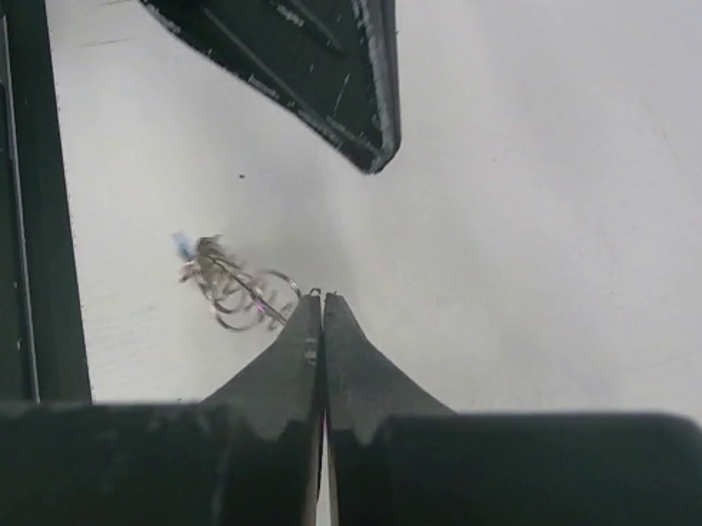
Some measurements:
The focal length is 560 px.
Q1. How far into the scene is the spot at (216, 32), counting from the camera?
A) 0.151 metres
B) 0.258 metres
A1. A

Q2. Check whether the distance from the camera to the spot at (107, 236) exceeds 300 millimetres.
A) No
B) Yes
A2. B

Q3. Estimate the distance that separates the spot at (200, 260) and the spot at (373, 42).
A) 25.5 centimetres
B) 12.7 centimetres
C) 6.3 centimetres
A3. A

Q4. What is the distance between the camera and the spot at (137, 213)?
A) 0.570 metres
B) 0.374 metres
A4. B

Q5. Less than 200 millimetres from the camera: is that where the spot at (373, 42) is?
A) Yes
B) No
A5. A

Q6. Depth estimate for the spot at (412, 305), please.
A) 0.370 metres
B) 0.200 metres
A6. A

